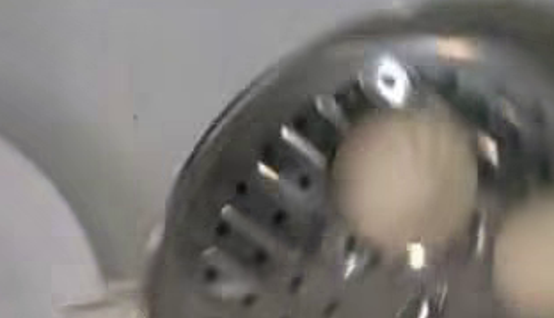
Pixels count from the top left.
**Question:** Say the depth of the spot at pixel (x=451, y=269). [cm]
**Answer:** 31.9 cm.

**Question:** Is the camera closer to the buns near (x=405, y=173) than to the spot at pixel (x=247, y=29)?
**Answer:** Yep.

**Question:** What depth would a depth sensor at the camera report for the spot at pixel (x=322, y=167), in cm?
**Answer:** 30.9 cm.

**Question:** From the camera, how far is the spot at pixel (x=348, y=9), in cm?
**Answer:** 45.3 cm.

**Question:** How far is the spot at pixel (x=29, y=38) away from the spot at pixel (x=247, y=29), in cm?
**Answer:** 15.0 cm.

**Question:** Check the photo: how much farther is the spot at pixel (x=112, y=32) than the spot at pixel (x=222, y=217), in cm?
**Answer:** 13.1 cm.

